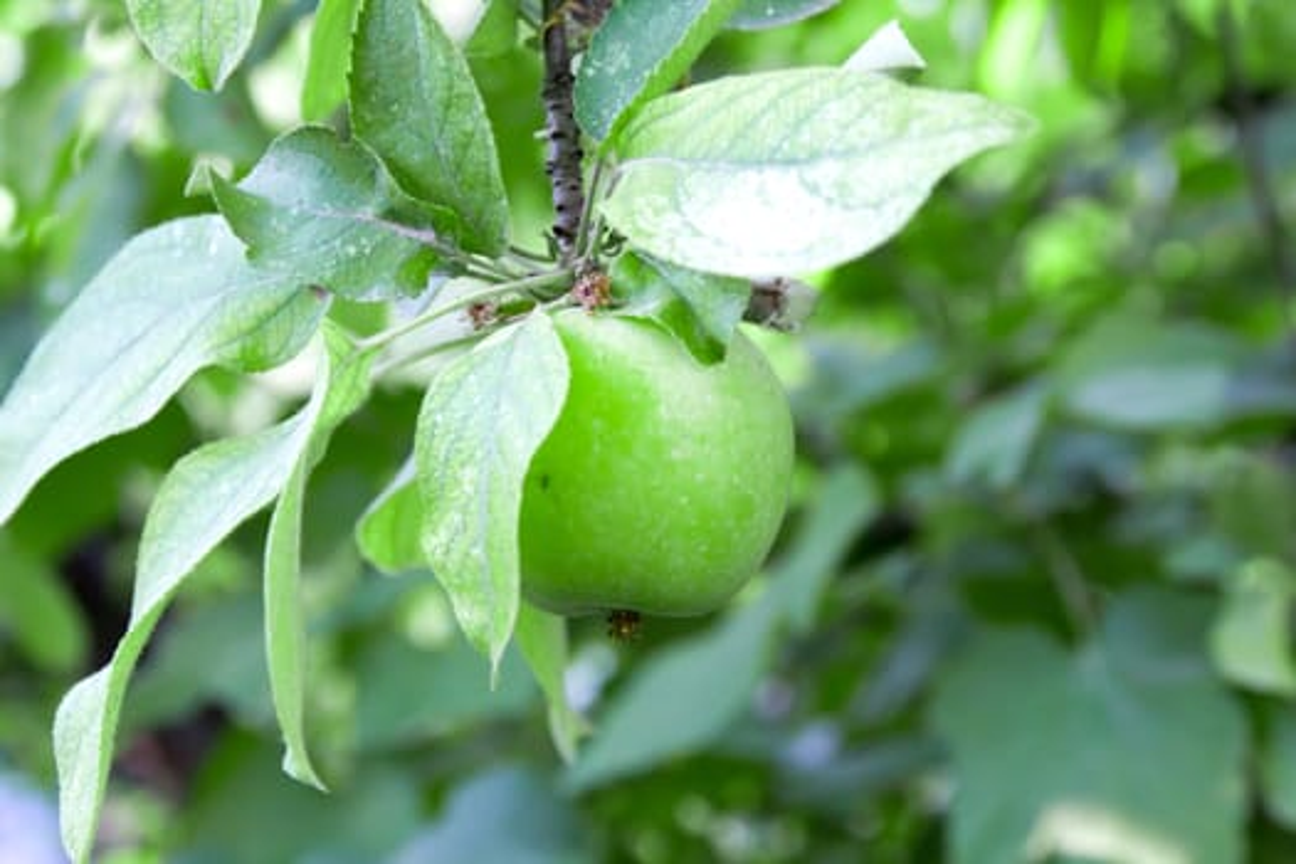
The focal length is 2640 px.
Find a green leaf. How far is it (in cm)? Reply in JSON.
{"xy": [290, 556], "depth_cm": 48.2}
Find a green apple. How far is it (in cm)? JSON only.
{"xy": [655, 475], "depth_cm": 50.8}
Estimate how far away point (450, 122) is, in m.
0.50
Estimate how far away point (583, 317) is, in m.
0.51
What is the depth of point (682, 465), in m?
0.51
